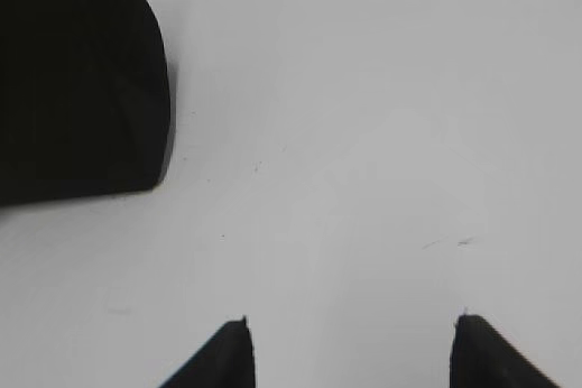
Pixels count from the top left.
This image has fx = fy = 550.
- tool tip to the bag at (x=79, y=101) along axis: 9.9 in.
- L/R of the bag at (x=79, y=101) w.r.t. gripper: Left.
